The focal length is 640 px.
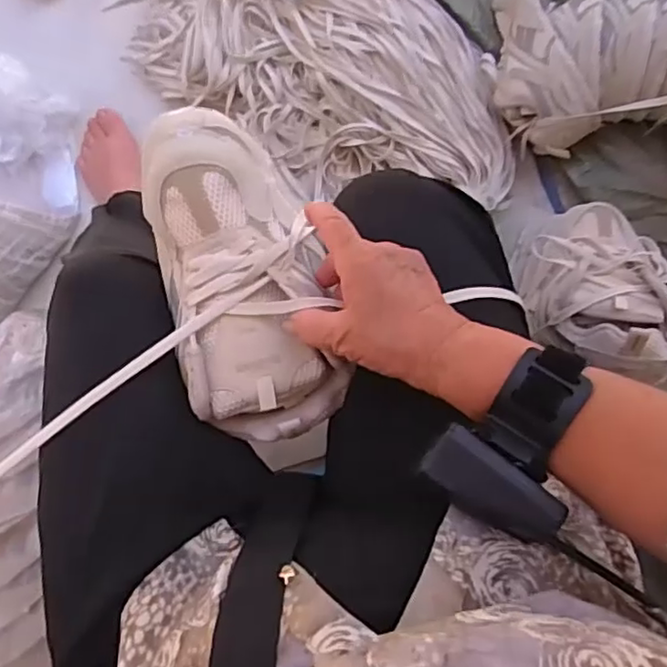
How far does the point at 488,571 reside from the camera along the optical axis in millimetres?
305

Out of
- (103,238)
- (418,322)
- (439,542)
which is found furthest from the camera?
(103,238)

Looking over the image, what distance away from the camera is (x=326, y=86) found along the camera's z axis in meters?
0.78

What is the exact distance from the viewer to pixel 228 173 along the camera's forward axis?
426mm

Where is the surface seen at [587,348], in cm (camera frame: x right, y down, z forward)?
(22.5, 1.4, 56.5)

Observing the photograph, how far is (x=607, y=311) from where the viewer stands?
0.57 m

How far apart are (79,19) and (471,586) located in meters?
0.89

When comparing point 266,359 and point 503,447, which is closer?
point 503,447

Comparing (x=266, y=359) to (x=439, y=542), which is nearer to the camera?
(x=439, y=542)

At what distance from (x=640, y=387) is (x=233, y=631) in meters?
0.22

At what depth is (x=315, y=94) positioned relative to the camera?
0.80 m

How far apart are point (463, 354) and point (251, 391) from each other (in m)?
0.15

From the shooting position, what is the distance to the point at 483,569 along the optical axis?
30.6 centimetres

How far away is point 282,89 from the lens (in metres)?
0.80

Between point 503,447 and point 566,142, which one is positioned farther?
point 566,142

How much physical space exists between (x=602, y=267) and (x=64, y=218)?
637mm

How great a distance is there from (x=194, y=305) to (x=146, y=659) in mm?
209

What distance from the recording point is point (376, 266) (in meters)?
0.36

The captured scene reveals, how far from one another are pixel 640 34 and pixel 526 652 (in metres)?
0.72

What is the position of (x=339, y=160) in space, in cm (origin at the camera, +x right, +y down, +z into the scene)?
(0.8, -21.6, 79.7)

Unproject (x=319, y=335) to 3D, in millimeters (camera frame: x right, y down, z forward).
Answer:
(-8, 1, 377)

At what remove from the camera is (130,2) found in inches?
34.47

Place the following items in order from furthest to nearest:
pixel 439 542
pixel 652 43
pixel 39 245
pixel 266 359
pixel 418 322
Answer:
pixel 39 245 > pixel 652 43 > pixel 266 359 > pixel 418 322 > pixel 439 542
